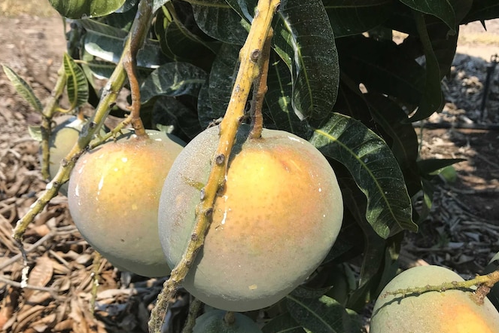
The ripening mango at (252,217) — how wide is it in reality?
9.9cm

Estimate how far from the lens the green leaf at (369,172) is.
49.7cm

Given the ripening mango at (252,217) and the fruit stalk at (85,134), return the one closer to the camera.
the ripening mango

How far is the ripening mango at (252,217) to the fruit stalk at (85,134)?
15.5cm

